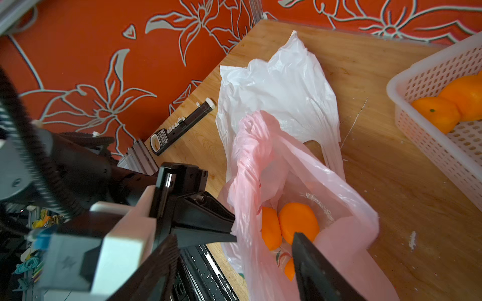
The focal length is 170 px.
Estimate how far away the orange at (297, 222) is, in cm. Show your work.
Actual span ≈ 6.9 cm
Edge pixels: (279, 225), (317, 220)
Apparent span = √((317 - 279)² + (225 - 220)²) = 38 px
Depth = focal length · actual span / apparent span = 170 · 6.9 / 38 = 30.9 cm
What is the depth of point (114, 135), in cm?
63.3
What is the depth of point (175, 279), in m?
0.38
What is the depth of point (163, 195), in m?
0.17
